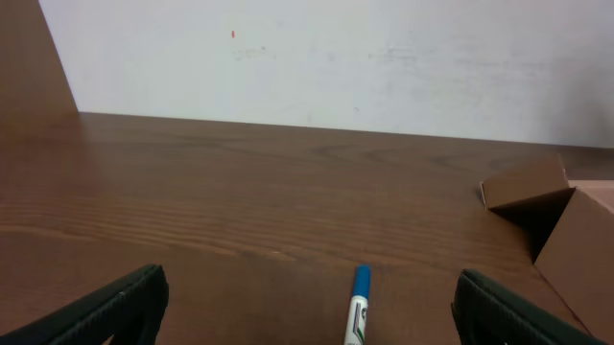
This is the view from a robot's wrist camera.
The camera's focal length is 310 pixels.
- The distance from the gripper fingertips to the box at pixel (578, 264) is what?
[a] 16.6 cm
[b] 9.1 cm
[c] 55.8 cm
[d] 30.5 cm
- d
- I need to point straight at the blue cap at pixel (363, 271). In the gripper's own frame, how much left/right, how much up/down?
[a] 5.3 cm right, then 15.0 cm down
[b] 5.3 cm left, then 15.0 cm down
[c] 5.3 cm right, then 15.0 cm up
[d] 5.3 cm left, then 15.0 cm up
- a
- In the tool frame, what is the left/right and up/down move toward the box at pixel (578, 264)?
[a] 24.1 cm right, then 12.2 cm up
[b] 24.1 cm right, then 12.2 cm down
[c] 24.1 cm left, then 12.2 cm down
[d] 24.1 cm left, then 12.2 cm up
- b
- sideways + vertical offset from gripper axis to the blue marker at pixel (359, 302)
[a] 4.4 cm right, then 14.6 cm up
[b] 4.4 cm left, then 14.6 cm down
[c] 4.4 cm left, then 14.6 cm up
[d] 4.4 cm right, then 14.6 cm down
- d
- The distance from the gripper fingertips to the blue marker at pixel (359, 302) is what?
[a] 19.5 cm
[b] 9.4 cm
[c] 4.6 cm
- a
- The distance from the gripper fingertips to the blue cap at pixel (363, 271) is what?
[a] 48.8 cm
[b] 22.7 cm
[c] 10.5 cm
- b
